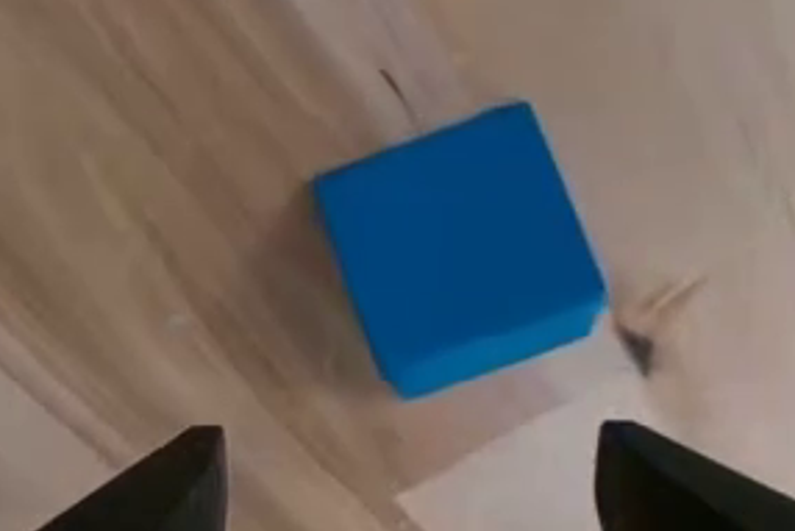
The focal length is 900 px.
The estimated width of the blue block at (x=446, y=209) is 1.2 inches.
